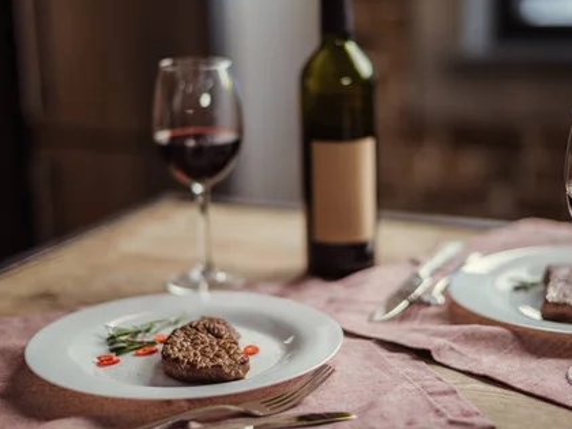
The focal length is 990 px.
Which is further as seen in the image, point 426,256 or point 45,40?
point 45,40

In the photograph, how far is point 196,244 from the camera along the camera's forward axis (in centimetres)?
141

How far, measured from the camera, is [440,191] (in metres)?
2.84

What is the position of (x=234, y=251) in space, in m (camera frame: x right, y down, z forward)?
(-0.07, 0.05, 1.38)

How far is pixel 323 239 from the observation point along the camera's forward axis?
122 centimetres

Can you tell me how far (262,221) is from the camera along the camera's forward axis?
152cm

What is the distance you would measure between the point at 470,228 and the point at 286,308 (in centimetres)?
48

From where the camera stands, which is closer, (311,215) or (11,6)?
(311,215)

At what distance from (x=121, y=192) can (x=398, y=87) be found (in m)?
0.89

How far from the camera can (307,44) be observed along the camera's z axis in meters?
2.91

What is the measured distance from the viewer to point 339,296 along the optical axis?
3.75 ft

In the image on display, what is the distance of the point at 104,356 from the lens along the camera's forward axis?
0.95 m

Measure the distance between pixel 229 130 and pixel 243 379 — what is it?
0.44m

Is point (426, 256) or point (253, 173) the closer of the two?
point (426, 256)

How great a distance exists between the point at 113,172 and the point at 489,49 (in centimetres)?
117

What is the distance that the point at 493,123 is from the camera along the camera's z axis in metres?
2.71

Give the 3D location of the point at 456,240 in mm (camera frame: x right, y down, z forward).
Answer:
(238, 36, 1371)

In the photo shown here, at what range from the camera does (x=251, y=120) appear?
300cm

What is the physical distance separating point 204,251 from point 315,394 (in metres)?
0.52

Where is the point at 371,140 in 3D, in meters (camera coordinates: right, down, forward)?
(0.10, -0.09, 1.20)

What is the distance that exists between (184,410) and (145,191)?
2.16 metres
